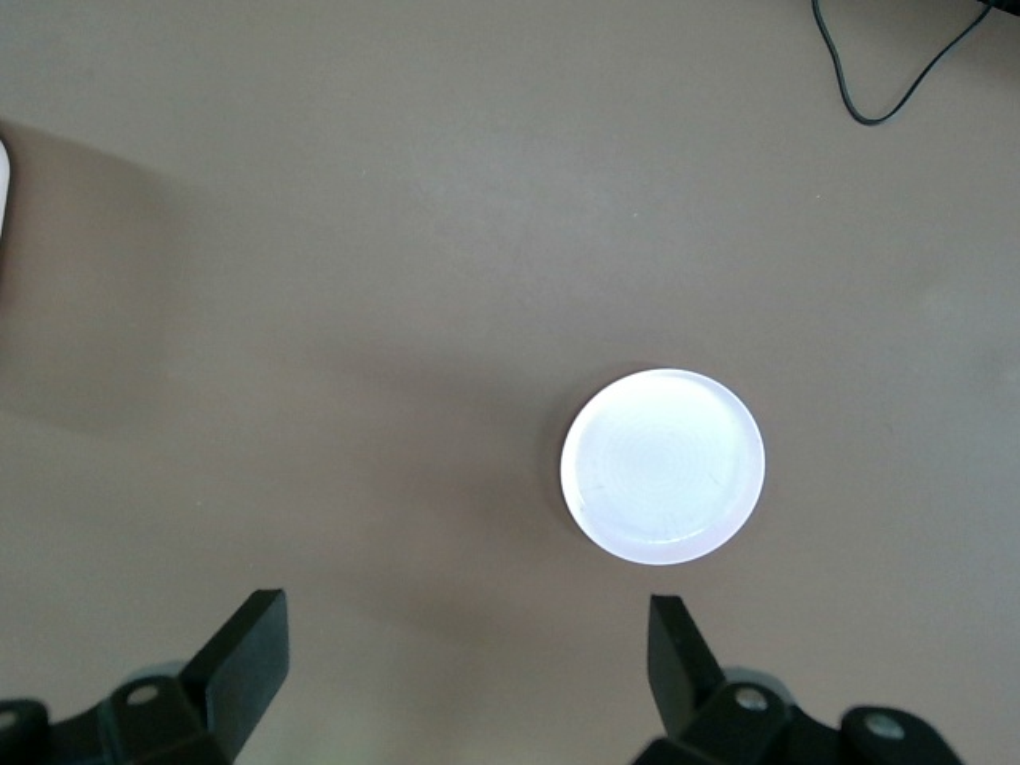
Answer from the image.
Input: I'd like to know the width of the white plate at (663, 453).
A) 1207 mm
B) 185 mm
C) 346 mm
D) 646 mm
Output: B) 185 mm
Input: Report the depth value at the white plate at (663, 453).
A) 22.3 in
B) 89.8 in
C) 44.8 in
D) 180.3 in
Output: A) 22.3 in
